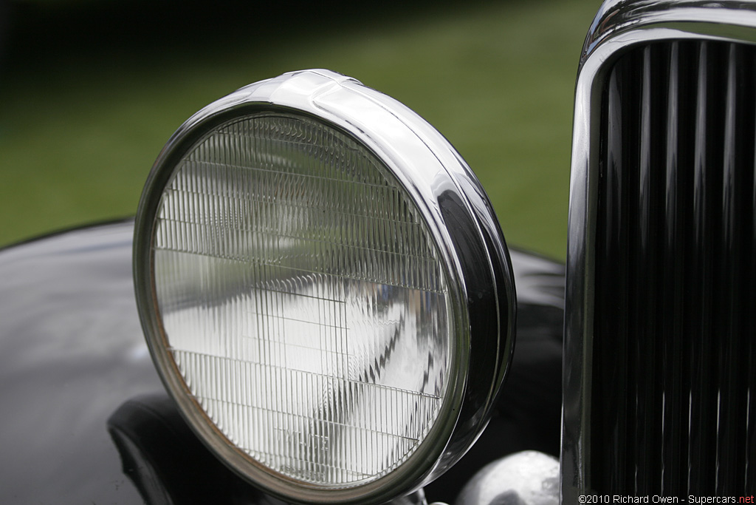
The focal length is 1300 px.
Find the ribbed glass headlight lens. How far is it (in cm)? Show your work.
Location: (304, 300)
Opposite edges: (231, 121), (373, 478)
Span in the image = sqrt((373 - 231)^2 + (478 - 121)^2) = 384 px
Physical span: about 22.5 cm
Distance = focal length * physical span / span in the image = 1300 * 22.5 / 384 = 76.2 cm
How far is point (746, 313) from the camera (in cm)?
67.7
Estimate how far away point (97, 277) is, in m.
0.996
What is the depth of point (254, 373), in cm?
78.9
